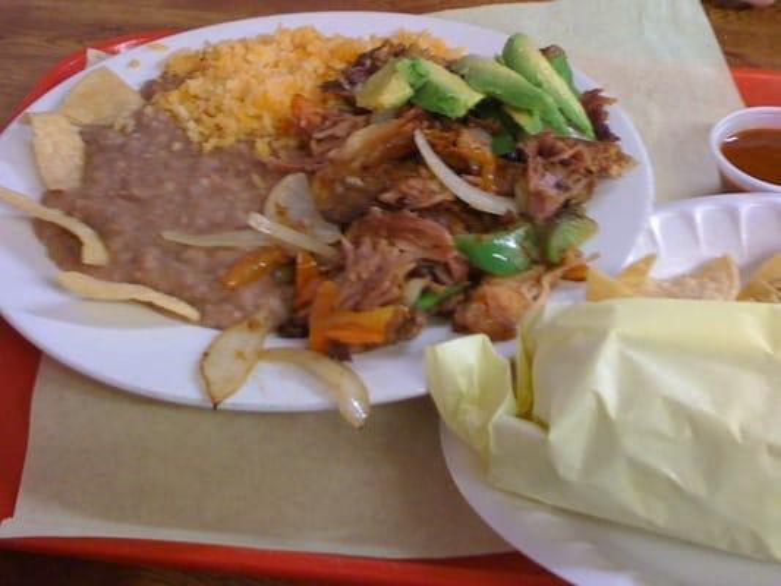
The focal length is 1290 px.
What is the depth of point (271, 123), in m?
0.68
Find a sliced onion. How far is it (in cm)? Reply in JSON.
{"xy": [331, 380], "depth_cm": 54.7}
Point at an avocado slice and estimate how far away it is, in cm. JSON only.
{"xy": [509, 88], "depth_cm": 63.7}
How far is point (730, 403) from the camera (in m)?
0.48
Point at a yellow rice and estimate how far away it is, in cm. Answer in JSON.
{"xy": [263, 79], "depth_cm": 69.0}
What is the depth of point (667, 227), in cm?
63.7
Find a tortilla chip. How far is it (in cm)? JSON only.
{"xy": [125, 293], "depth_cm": 57.7}
